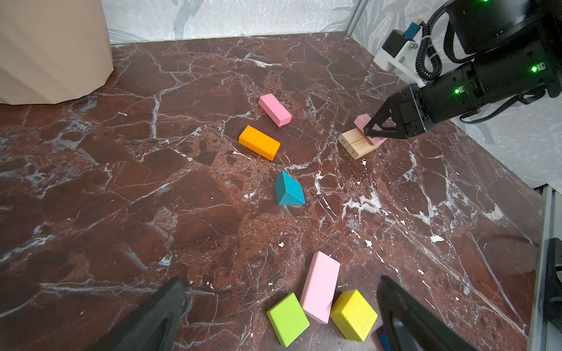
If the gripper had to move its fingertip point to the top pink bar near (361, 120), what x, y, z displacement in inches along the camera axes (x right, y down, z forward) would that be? (6.0, -5.7, 10.7)
